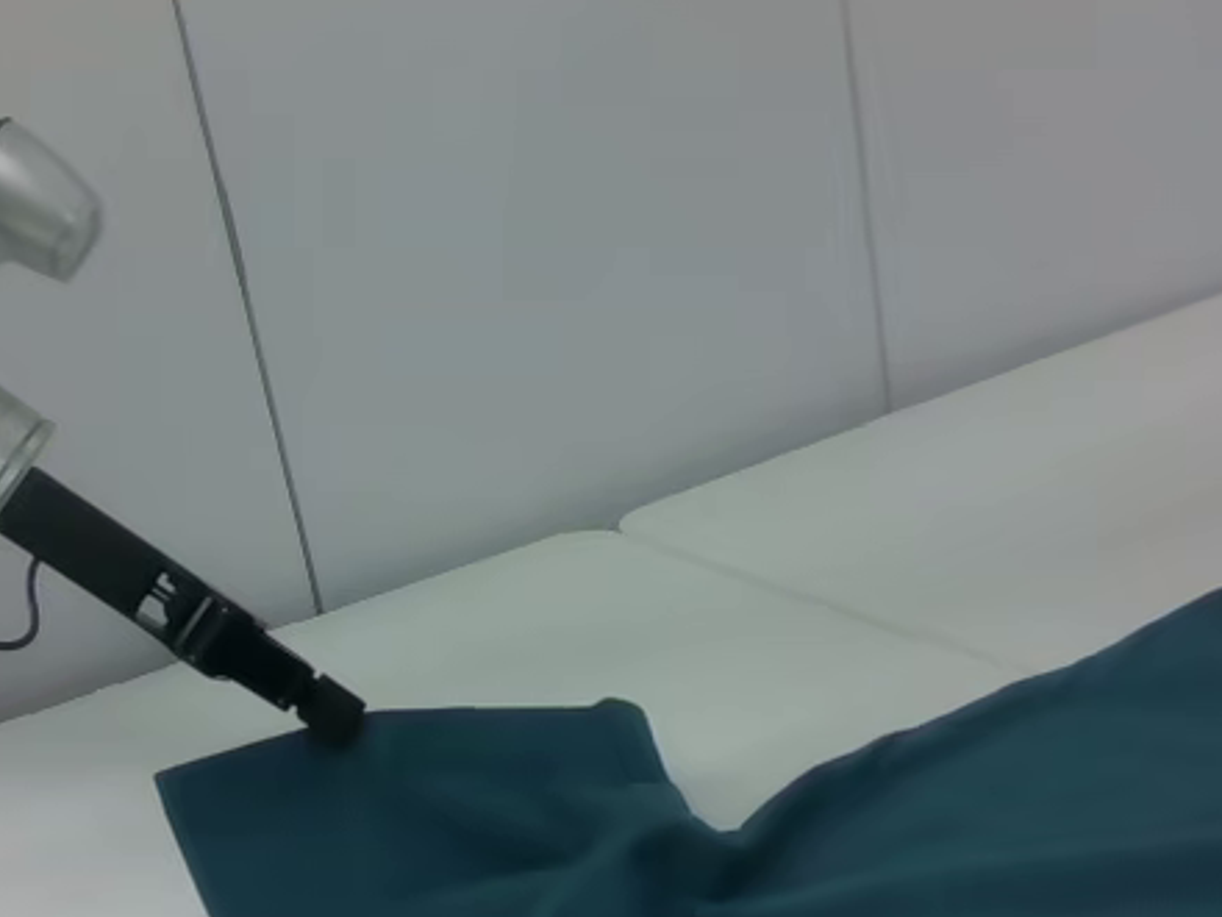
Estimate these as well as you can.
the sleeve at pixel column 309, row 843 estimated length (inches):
7
